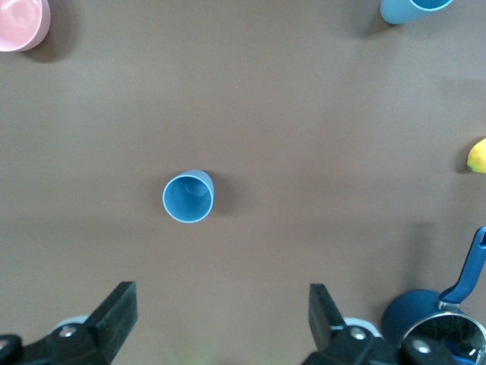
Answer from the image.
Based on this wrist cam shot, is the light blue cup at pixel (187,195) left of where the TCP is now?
Yes.

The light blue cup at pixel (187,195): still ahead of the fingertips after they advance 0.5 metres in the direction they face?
No.

